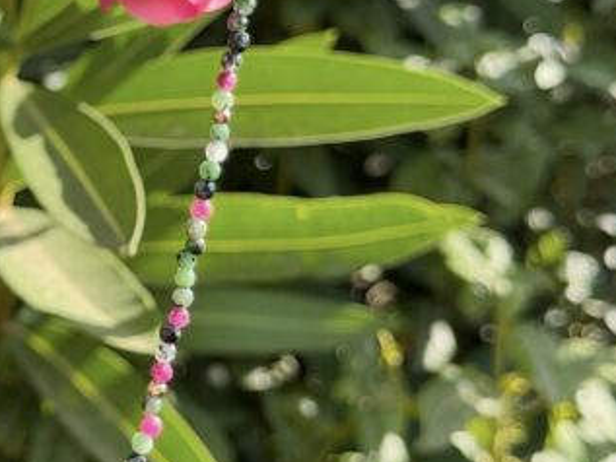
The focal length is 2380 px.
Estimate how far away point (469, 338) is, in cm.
59.6
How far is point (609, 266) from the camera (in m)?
0.61
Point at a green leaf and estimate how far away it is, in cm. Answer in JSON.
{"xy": [292, 99], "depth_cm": 50.1}
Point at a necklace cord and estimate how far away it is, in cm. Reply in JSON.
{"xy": [218, 101], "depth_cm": 40.2}
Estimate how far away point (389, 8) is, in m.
0.60
